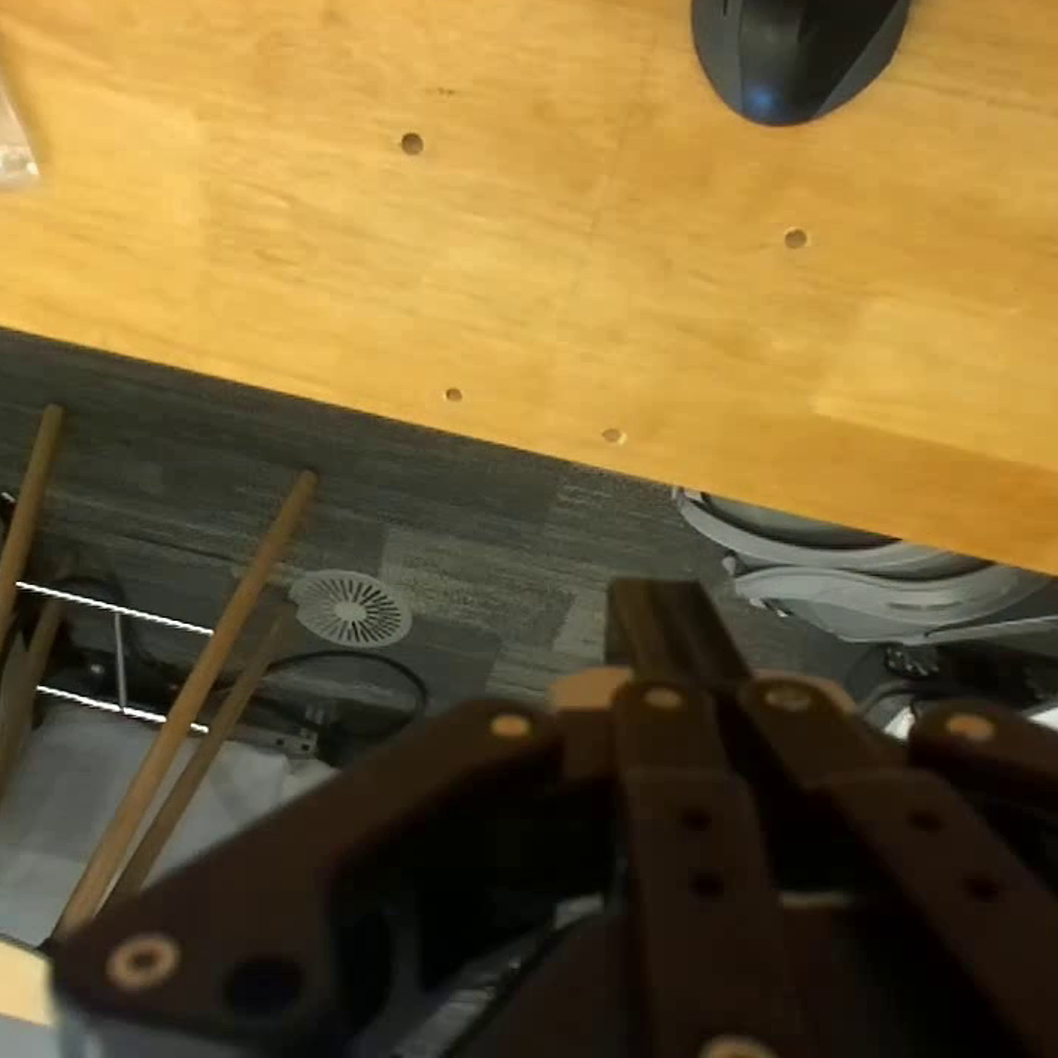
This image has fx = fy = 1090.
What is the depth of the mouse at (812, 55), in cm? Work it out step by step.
Physical size ≈ 6.3 cm
Endpoints: (699, 55), (893, 55)
Size in pixels = 893 - 699 = 194 px
Depth = focal length × physical size / size in pixels = 1090 × 6.3 / 194 = 35.4 cm
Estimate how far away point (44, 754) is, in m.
2.183
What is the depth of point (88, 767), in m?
2.182
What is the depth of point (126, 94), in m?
0.443
